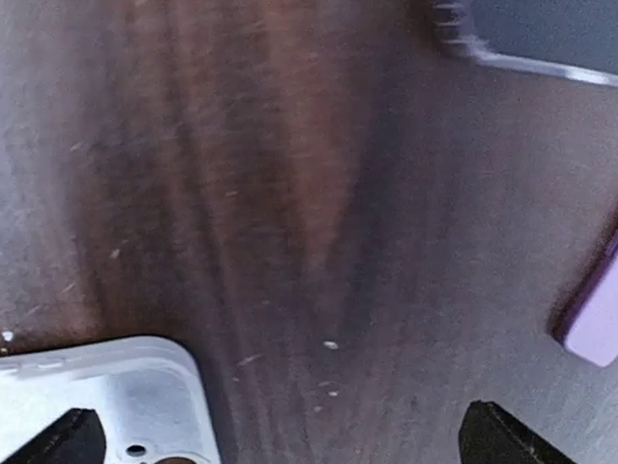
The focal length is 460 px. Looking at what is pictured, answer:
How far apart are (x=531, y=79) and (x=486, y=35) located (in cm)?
3.1

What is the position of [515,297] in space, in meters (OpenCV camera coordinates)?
(0.075, 0.025, 0.156)

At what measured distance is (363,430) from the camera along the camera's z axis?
0.523 feet

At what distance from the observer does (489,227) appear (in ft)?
0.45

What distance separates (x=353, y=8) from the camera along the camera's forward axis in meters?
0.09

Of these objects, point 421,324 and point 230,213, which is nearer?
point 230,213

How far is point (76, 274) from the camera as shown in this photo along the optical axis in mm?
99

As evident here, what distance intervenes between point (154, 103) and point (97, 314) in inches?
2.13

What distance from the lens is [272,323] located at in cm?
12.3

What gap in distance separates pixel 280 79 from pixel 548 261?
120mm

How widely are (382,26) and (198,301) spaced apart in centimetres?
8.0

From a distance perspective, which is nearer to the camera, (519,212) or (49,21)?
(49,21)

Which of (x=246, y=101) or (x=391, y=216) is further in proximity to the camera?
(x=391, y=216)

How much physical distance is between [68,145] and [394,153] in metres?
0.08

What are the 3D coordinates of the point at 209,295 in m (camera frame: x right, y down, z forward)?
(-0.025, 0.016, 0.113)

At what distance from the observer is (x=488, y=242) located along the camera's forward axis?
0.14 metres

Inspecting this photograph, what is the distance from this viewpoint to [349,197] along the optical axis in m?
0.11

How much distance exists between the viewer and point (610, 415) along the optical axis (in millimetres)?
266

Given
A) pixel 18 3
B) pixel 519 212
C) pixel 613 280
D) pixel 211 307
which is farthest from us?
pixel 613 280

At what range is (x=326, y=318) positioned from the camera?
129mm

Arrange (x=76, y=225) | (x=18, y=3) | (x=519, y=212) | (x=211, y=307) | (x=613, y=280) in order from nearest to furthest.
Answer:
(x=18, y=3)
(x=76, y=225)
(x=211, y=307)
(x=519, y=212)
(x=613, y=280)

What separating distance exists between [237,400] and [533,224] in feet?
0.36

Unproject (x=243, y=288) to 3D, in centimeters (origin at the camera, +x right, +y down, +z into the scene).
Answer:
(-1.6, 1.4, 11.5)
